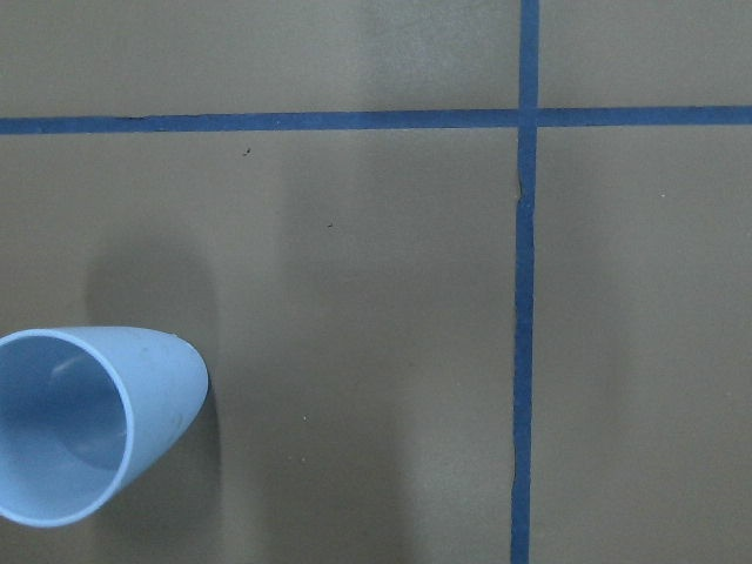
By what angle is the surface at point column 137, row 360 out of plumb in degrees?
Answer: 4
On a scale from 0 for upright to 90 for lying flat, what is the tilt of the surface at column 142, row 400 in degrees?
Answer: 6
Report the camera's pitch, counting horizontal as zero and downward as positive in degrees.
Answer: 84
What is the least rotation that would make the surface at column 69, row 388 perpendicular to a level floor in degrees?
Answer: 13
